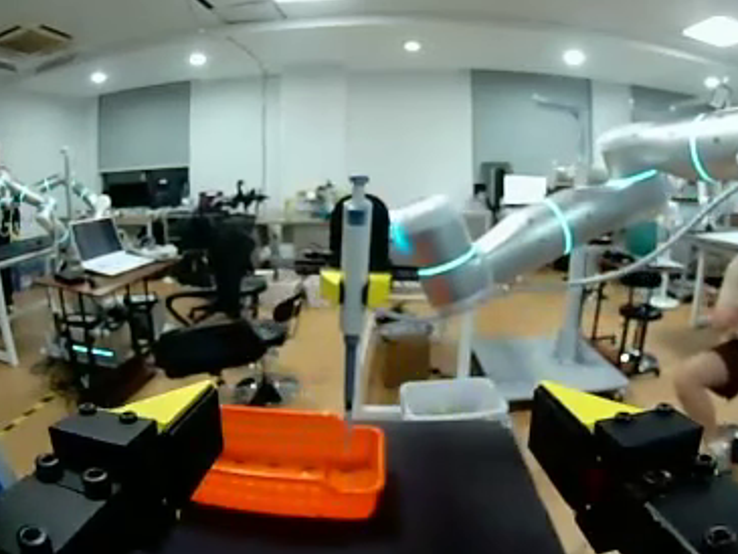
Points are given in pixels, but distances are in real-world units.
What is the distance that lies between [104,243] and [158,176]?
3678 mm

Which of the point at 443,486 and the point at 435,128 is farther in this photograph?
the point at 435,128

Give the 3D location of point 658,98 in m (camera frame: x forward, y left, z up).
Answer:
(4.739, -4.168, 2.443)

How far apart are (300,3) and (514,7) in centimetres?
183.8

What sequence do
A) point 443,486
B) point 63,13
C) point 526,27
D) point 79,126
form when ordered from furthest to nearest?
1. point 79,126
2. point 526,27
3. point 63,13
4. point 443,486

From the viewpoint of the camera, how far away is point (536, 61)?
430.4cm

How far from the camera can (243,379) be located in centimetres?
247.0

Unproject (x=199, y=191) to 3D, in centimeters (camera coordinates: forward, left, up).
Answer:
(532.1, 226.3, 110.3)

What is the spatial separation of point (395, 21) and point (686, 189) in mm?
4319

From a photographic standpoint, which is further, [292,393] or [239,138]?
[239,138]

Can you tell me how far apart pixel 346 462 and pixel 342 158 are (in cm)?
467.4

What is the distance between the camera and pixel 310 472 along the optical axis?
24.19 inches

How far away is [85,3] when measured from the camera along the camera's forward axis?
2230 millimetres

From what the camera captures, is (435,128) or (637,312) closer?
(637,312)

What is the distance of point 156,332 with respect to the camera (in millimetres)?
2640

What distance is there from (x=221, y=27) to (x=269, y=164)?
2124mm

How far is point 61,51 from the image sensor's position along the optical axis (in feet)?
10.038

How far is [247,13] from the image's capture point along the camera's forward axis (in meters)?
3.106

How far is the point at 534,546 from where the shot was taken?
43.5cm

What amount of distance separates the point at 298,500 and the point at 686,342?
3.356m

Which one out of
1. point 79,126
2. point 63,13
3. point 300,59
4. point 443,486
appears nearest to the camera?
point 443,486

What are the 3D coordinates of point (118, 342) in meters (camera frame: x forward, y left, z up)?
(2.332, 1.550, -0.446)

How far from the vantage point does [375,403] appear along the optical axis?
7.347ft
